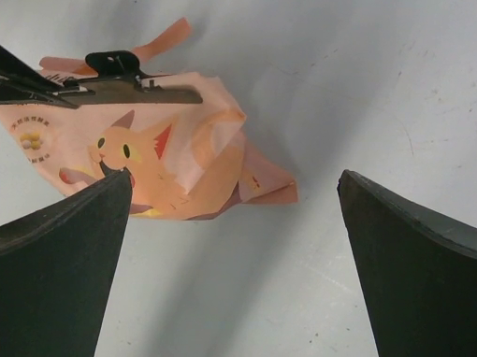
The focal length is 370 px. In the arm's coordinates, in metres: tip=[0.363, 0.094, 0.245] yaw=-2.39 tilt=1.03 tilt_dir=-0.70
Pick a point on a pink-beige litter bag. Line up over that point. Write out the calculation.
Pink-beige litter bag: at (190, 158)
Going straight down, the gripper lands at: (282, 182)
Error right in the image ≈ -0.054 m
Error up in the image ≈ 0.017 m
Image right, in the arm's axes = (cos(yaw), sin(yaw)) = (cos(-2.39), sin(-2.39)) = (-0.731, -0.683)
Image up, in the arm's axes = (-sin(yaw), cos(yaw)) = (0.683, -0.731)
Move = error right * image right + error up * image up = -0.054 * (-0.731, -0.683) + 0.017 * (0.683, -0.731) = (0.051, 0.024) m
Goal = tip + move = (0.363, 0.094) + (0.051, 0.024) = (0.414, 0.118) m
Length of the move = sqrt(0.051^2 + 0.024^2) = 0.056 m
Lined up before moving (within 0.02 m)? 0.056 >= 0.02, so no
